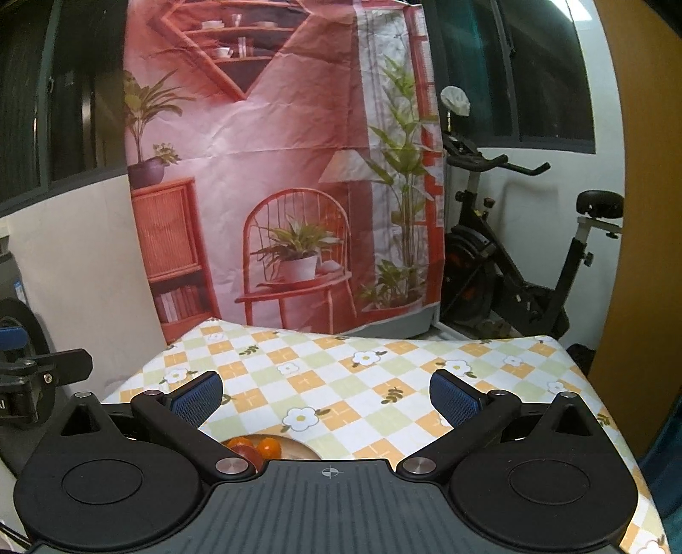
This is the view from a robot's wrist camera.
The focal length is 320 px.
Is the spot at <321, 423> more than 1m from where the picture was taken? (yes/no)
no
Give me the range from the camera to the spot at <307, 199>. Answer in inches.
42.3in
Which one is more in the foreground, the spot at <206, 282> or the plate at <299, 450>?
the plate at <299, 450>
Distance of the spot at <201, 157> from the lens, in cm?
87.1cm
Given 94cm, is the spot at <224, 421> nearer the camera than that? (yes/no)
yes
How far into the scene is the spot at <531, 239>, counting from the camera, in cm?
130.8cm
